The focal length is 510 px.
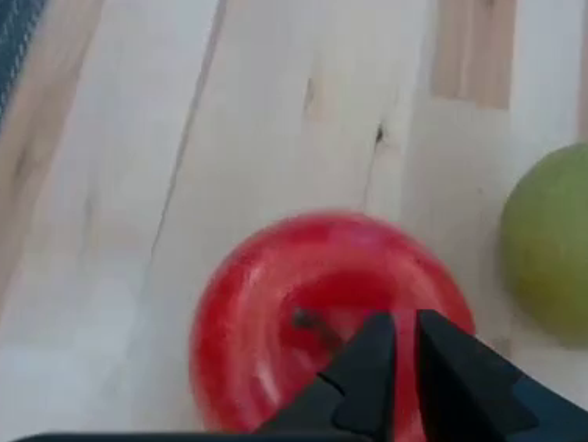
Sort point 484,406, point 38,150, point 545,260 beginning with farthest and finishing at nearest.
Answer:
point 38,150 > point 545,260 > point 484,406

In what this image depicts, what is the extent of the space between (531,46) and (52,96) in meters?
0.209

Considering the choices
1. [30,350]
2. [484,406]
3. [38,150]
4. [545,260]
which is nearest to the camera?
[484,406]

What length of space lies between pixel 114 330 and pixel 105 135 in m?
0.075

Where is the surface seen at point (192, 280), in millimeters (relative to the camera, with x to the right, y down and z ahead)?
(-37, 22, 191)

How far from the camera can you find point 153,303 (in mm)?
188

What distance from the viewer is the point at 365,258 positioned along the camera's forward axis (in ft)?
0.413

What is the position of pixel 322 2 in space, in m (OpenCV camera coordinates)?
(0.013, -0.097, 0.229)

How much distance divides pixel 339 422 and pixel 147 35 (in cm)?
19.9

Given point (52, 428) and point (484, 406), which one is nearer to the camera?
point (484, 406)

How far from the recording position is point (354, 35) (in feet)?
0.740

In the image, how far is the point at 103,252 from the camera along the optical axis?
0.192 m

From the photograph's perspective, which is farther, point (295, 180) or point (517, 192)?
point (295, 180)

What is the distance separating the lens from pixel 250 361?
118 millimetres

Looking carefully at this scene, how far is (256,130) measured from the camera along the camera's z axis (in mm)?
210

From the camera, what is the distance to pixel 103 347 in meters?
0.183

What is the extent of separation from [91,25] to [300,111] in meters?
0.090

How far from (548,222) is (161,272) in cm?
13.7

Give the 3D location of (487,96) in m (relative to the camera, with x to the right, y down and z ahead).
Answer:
(0.087, -0.056, 0.221)

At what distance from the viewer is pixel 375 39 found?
0.225m

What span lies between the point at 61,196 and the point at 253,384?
4.72 inches

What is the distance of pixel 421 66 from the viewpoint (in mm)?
223
